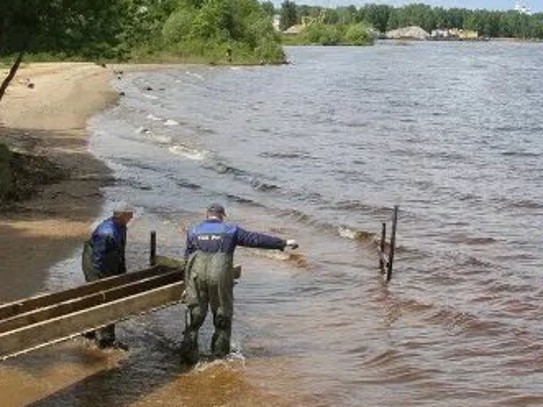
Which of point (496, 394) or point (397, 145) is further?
point (397, 145)

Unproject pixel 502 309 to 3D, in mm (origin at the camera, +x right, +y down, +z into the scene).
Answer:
(4029, 1836, 18203)

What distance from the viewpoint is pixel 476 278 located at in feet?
67.6

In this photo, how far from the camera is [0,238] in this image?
20.5m

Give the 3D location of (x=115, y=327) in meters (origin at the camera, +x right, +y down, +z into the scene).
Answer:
(-2.25, 1.79, 15.33)

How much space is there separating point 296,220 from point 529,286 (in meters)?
7.89

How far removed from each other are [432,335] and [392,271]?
4217 mm

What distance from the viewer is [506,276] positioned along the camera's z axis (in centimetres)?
2073

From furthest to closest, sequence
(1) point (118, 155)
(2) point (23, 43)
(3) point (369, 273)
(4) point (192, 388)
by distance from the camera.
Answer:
(1) point (118, 155) > (2) point (23, 43) > (3) point (369, 273) > (4) point (192, 388)

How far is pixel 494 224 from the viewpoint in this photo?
1040 inches

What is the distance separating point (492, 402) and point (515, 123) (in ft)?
142

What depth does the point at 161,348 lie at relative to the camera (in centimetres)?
1485

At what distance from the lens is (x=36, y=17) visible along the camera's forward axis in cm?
2737

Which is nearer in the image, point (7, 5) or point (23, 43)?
point (7, 5)

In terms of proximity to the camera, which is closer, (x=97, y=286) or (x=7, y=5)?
(x=97, y=286)

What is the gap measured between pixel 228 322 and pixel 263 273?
6644 millimetres

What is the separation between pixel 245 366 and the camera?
14279mm

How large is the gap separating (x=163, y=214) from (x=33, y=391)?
13591 mm

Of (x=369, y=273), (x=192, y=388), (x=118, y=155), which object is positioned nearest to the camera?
(x=192, y=388)

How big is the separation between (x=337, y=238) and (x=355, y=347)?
8.79m

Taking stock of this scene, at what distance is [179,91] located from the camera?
3125 inches

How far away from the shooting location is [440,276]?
20.6 meters

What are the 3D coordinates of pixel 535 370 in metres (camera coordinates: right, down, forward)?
(3.76, 2.36, 14.91)
